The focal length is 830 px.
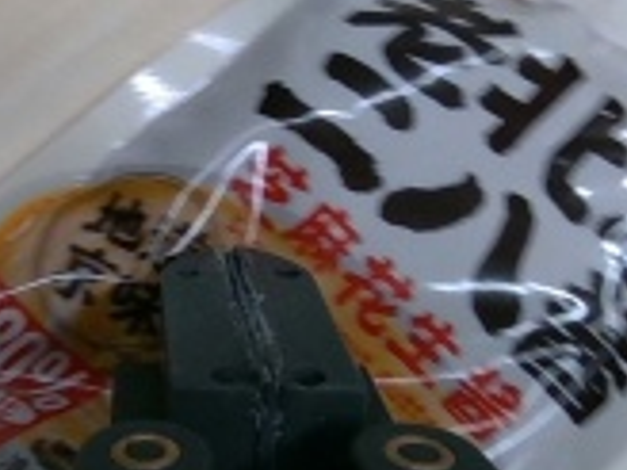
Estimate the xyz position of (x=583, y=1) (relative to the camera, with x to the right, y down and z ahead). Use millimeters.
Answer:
(43, -38, 147)

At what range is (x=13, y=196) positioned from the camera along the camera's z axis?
110 mm

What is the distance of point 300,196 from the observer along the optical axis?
0.336 ft

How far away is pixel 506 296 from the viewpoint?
4.34 inches

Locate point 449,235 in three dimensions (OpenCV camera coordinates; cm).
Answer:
(1.6, 0.0, 10.6)

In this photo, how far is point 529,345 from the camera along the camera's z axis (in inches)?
4.22

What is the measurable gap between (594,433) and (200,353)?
0.214 feet

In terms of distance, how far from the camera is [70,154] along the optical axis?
105 mm

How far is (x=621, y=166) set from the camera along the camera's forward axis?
0.14m

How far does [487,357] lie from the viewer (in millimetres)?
103

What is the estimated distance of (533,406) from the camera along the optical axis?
0.10m

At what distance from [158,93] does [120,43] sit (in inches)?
0.92

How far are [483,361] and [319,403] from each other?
0.03 m

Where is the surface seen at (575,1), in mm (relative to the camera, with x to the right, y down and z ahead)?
(41, -38, 146)

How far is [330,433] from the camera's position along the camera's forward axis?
0.254 feet
